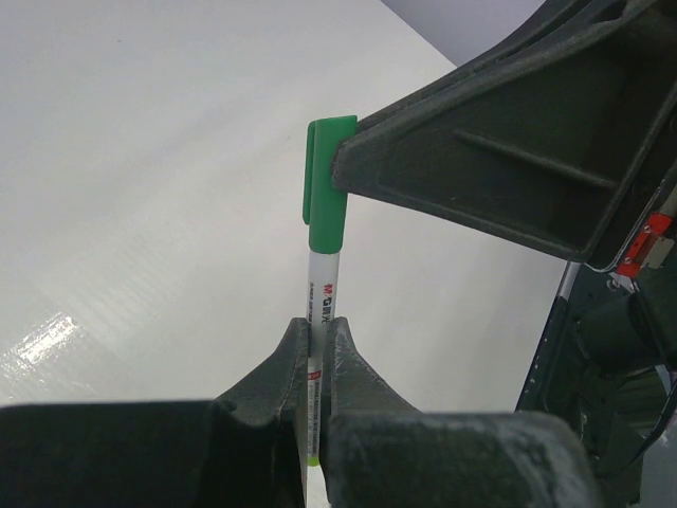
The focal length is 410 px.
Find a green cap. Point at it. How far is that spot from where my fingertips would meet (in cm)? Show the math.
Where the fingertips would meet: at (321, 327), depth ≈ 14.8 cm
Green cap: at (325, 203), depth ≈ 12.3 cm
Ahead = object depth − fingertip depth = 12.3 − 14.8 = -2.5 cm
Right of the fingertips ≈ 0.3 cm
Down from the fingertips ≈ -4.1 cm
Straight-line distance = √(ahead² + right² + down²) = √((-2.5)² + 0.3² + (-4.1)²) = 4.8 cm
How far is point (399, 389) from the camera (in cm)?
30.6
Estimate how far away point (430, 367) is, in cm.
32.5
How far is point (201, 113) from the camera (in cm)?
34.5
